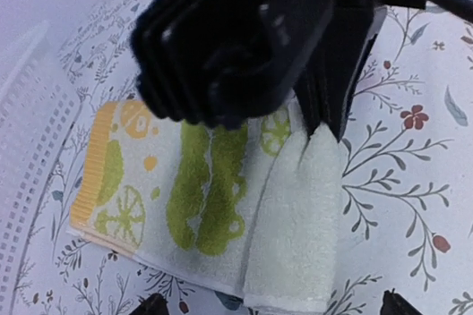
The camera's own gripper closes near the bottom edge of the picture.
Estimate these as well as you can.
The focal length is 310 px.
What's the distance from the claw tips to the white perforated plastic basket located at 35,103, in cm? about 29 cm
